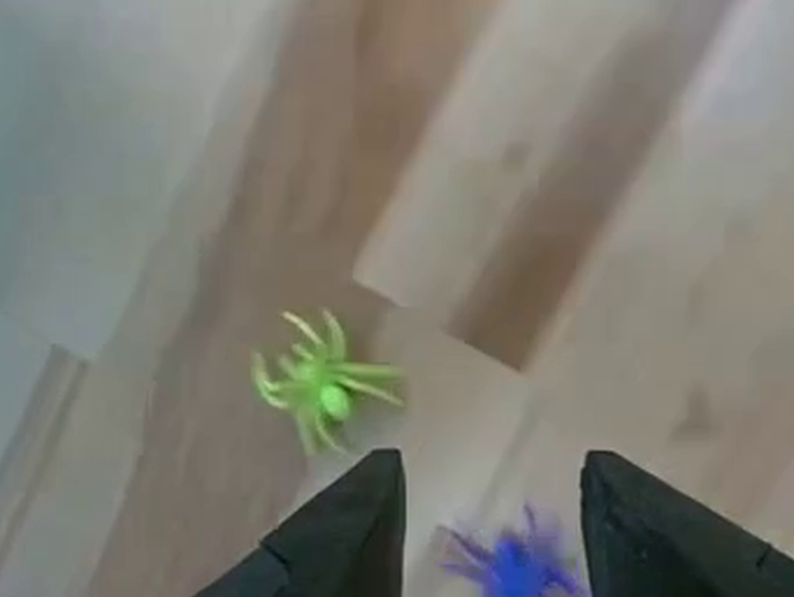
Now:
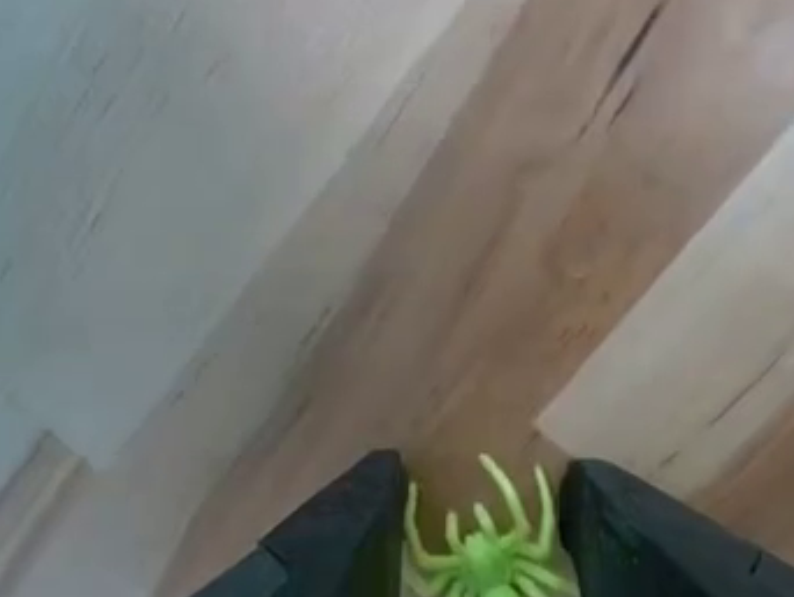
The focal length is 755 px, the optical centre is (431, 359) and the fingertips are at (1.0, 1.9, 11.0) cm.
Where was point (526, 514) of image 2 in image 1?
[322, 339]
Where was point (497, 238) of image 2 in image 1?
[305, 163]
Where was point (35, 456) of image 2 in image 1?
[51, 363]
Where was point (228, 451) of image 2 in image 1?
[166, 342]
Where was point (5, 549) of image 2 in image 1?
[41, 435]
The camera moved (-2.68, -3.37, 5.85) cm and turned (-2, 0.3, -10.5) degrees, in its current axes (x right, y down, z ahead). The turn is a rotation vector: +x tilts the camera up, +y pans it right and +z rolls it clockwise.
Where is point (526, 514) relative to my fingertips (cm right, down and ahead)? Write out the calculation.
Match in image 1: (322, 339)
Lens distortion: small
Without the rotation = (322, 339) rotated by (2, -0.3, 10.5) degrees = (326, 293)
Shift in y = 293 − 514 = -221 px
Pixels from centre = 293 − 359 = -66 px
Depth = (focal length × move down − pixels from centre × move ahead) / shift = (755 × (-3.37) − (-66) × 5.85) / (-221) = (-2544.35 − (-386.1)) / (-221) = -2158.25 / (-221) = 9.8 cm
Right of the camera = (x − centre x) × depth / focal length = (526 − 431) × 9.8 / 755 = 1.2 cm
Down from the camera = (y − centre y) × depth / focal length = (514 − 359) × 9.8 / 755 = 2.0 cm
From the fingertips = (right, down, depth) − fingertips = (1.2, 2.0, 9.8) − (1.0, 1.9, 11.0) = (0.2, 0.1, -1.2) cm
Between the fingers? yes
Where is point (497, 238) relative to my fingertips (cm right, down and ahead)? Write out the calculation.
Match in image 1: (305, 163)
Lens distortion: small
Without the rotation = (305, 163) rotated by (2, -0.3, 10.5) degrees = (340, 114)
Shift in x = 340 − 497 = -157 px
Pixels from centre = 340 − 431 = -91 px
Depth = (focal length × move right − pixels from centre × move ahead) / shift = (755 × (-2.68) − (-91) × 5.85) / (-157) = (-2023.4 − (-532.35)) / (-157) = -1491.05 / (-157) = 9.5 cm
Right of the camera = (x − centre x) × depth / focal length = (497 − 431) × 9.5 / 755 = 0.8 cm
Down from the camera = (y − centre y) × depth / focal length = (238 − 359) × 9.5 / 755 = -1.5 cm
From the fingertips = (right, down, depth) − fingertips = (0.8, -1.5, 9.5) − (1.0, 1.9, 11.0) = (-0.2, -3.4, -1.5) cm
Between the fingers? no
